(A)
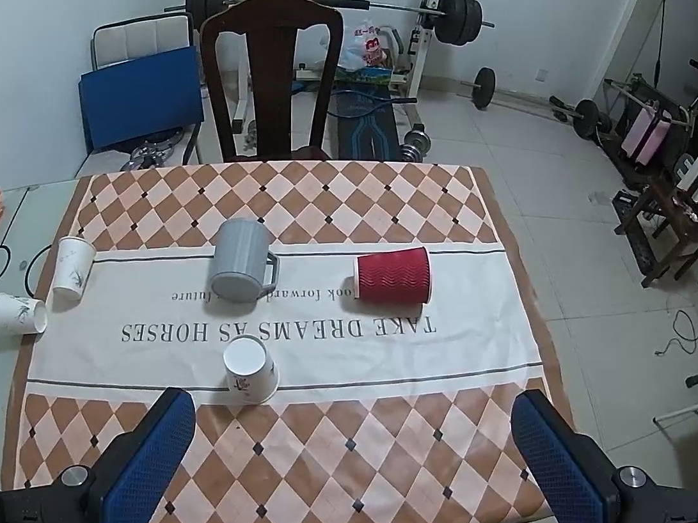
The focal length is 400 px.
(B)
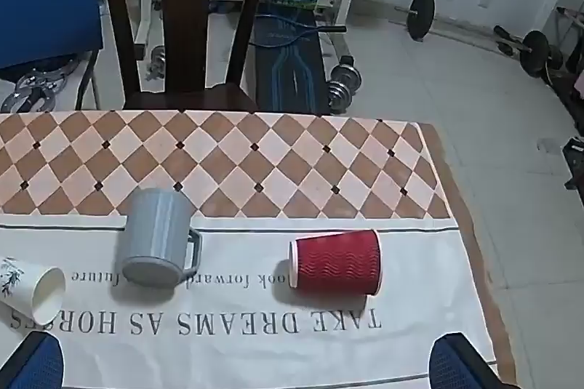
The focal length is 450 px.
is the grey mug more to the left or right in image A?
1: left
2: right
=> 1
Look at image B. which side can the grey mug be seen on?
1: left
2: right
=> 1
